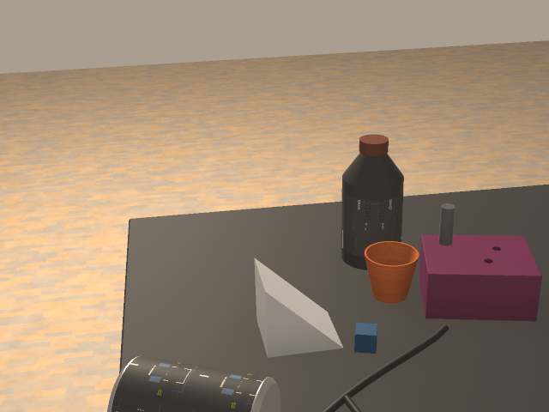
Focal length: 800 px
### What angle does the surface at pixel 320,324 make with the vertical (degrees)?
46 deg

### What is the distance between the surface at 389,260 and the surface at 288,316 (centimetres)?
16.1 centimeters

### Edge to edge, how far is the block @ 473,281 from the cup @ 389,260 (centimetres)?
0.5 centimeters

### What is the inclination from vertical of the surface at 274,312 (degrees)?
0 deg

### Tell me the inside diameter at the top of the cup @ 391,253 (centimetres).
4.9 centimeters

